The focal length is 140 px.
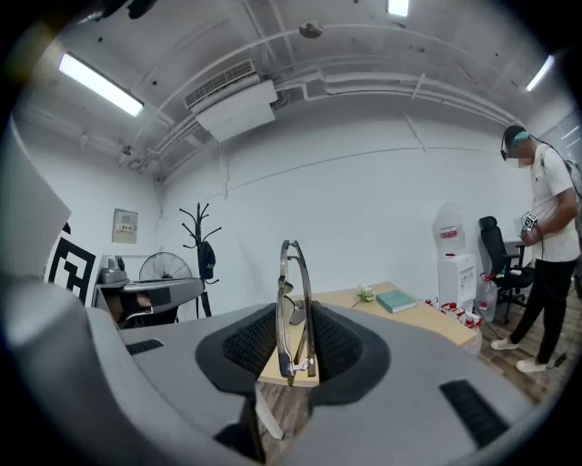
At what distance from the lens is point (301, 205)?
5.206ft

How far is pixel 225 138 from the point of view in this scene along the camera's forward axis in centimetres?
178.3

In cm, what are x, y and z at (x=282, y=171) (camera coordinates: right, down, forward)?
(-13.3, -81.1, 171.1)

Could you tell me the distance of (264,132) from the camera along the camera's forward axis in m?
1.904

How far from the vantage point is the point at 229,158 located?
1.996m

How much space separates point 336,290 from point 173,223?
2.979 meters

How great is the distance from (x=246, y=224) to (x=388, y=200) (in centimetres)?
173.9

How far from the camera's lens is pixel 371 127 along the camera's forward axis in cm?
148.8

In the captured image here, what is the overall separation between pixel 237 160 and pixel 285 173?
34.89 inches

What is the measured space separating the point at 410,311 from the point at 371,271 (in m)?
0.725

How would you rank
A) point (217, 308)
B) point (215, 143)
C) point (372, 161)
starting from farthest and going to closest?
point (215, 143) > point (217, 308) > point (372, 161)

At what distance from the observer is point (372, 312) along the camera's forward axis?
73.7 centimetres

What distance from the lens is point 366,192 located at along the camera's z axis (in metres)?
1.421

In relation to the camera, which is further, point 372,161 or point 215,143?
point 215,143

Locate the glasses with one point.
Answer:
[291,309]

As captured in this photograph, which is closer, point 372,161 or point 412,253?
point 412,253

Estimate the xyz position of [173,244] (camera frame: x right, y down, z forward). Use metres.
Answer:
(-2.224, 0.201, 2.099)

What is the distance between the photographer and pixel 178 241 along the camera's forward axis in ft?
6.763
